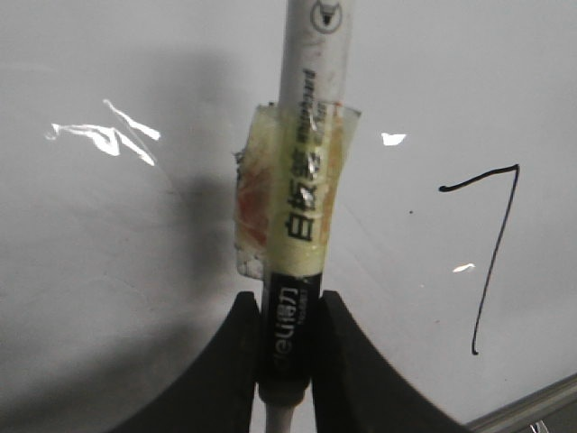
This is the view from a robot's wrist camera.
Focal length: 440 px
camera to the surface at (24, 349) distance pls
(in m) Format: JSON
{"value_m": 0.117}
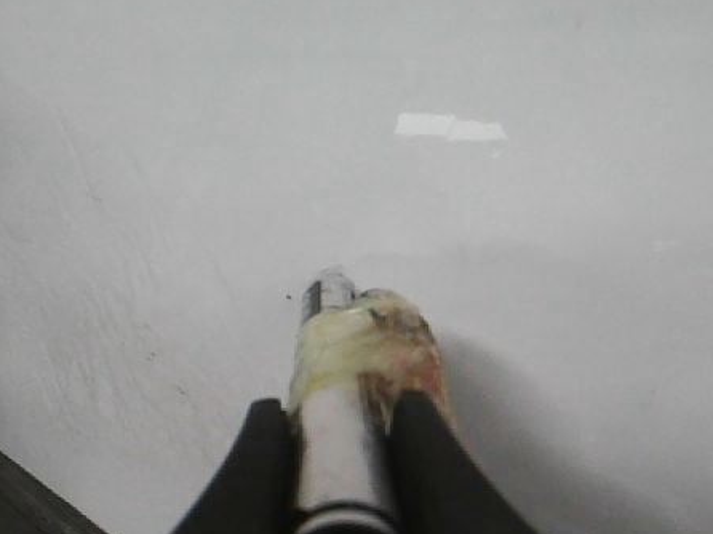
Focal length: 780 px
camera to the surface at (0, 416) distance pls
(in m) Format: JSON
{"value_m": 0.381}
